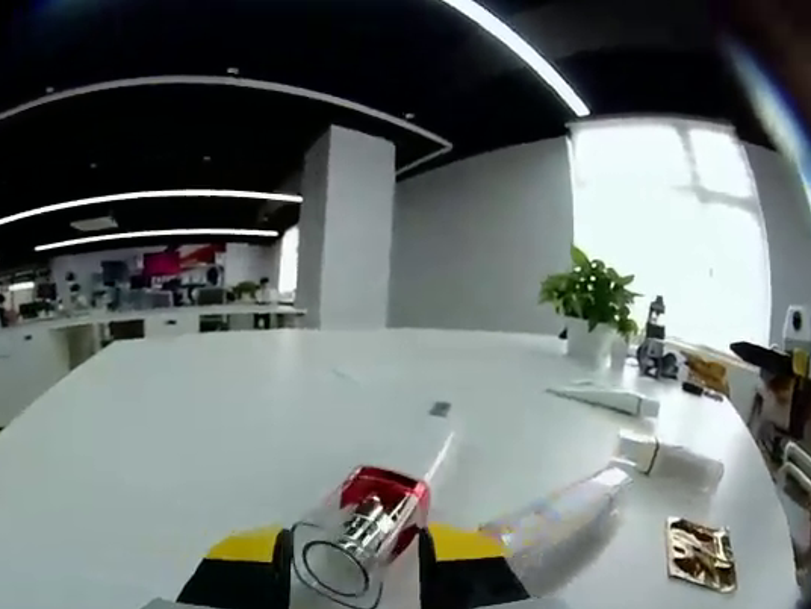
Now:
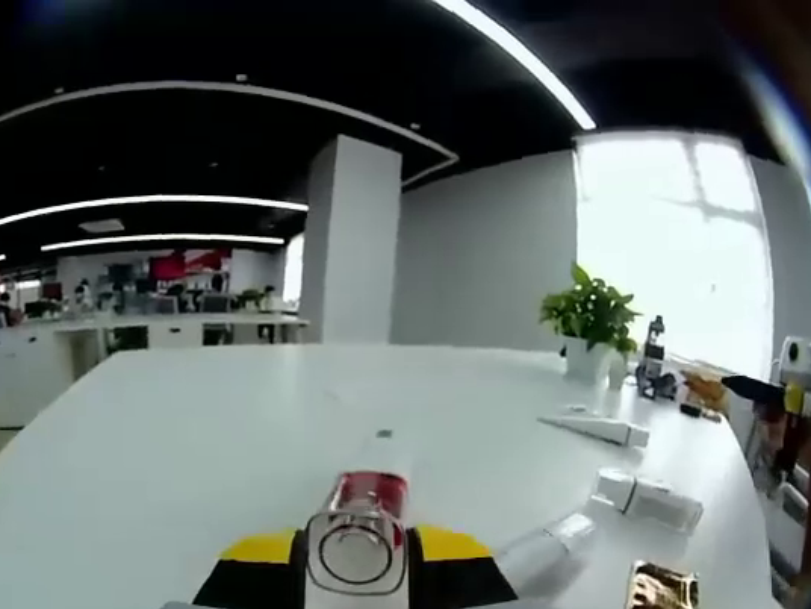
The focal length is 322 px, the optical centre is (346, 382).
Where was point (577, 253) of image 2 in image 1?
[574, 236]
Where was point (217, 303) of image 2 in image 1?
[212, 296]
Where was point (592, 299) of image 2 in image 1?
[592, 280]
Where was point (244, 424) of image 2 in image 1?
[246, 401]
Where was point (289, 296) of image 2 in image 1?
[285, 287]
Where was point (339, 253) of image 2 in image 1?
[335, 243]
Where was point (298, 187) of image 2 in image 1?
[292, 178]
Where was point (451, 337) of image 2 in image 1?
[449, 324]
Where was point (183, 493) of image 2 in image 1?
[184, 467]
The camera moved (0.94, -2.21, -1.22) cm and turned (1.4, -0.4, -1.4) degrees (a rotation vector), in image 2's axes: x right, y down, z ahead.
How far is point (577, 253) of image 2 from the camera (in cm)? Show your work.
In image 1: (574, 236)
Lens distortion: too large to triangulate
Estimated depth: about 185.6 cm
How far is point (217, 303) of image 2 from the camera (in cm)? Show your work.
In image 1: (212, 296)
Lens distortion: too large to triangulate
Estimated depth: about 386.1 cm
